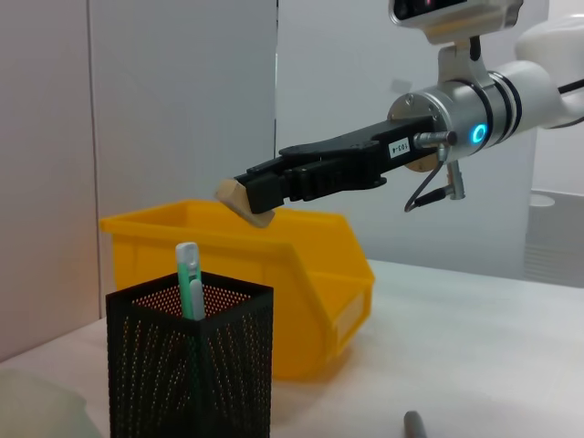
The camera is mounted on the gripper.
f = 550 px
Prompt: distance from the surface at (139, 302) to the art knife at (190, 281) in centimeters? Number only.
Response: 3.6

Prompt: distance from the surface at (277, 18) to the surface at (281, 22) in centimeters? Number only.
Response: 0.8

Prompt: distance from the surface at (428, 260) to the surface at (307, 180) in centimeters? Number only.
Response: 62.3

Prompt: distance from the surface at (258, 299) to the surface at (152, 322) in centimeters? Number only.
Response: 6.3

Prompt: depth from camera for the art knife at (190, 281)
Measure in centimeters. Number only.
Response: 36.6

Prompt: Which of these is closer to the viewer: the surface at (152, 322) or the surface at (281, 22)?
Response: surface at (152, 322)

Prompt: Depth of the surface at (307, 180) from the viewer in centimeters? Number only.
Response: 33.4

